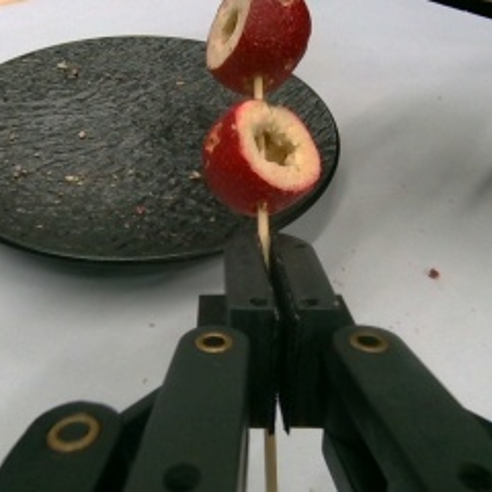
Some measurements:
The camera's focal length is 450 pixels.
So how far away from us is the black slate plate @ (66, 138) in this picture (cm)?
~24.0 cm

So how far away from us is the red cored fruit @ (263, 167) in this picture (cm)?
~9.8 cm

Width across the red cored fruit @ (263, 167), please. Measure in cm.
~2.6 cm

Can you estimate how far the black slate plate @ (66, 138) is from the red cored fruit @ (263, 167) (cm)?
~17.4 cm

